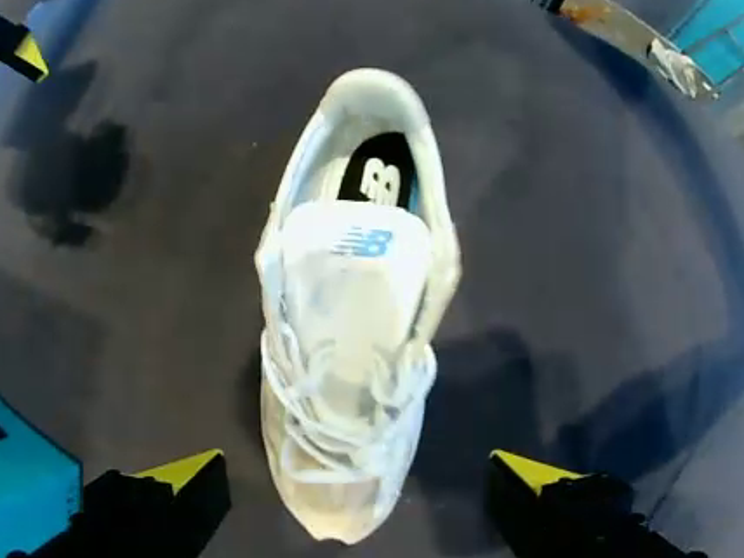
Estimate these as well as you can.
Operator: How much jaw opening does the shoe at (353, 329) require?
Robot: 8.8 centimeters
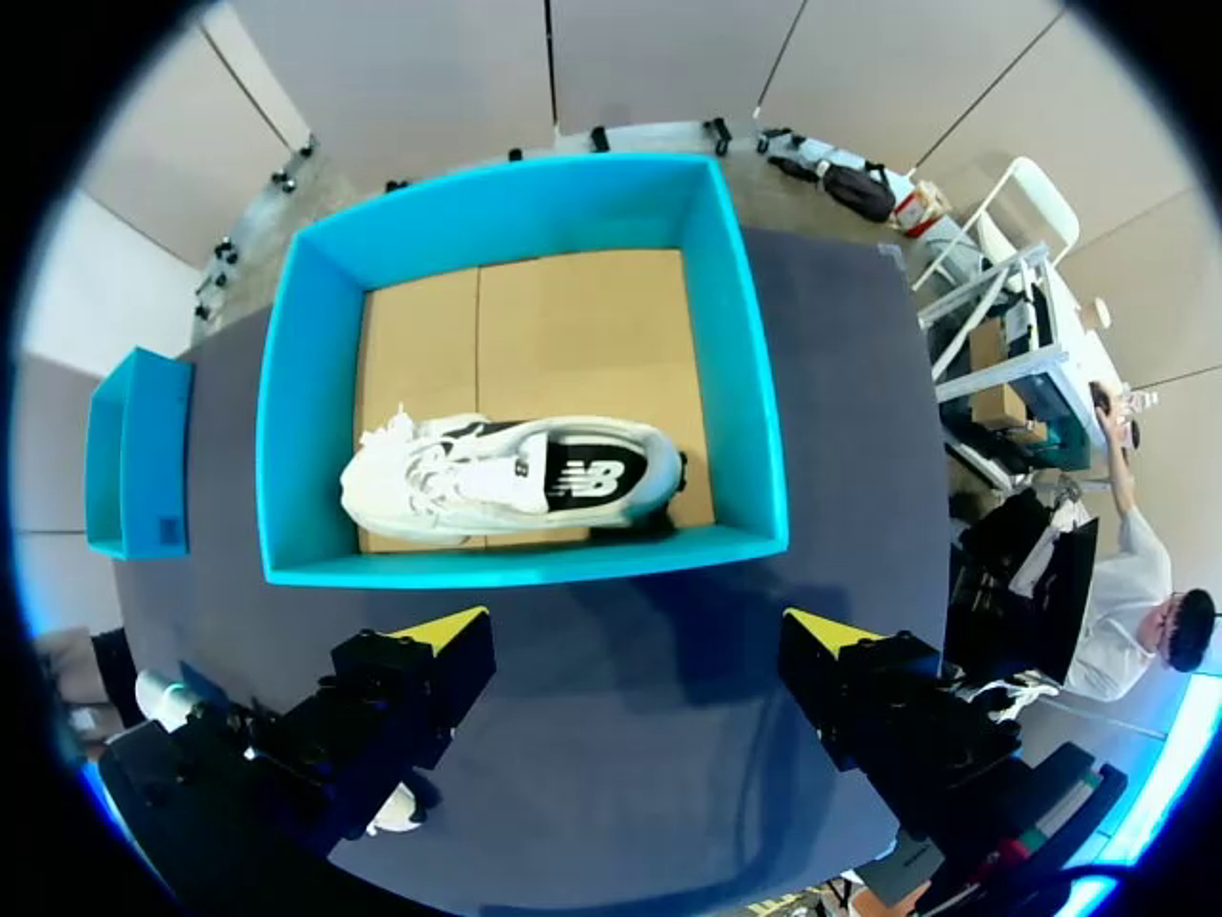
Operator: How much jaw opening does the white sneaker at (518, 476) require?
Robot: 7.5 centimeters
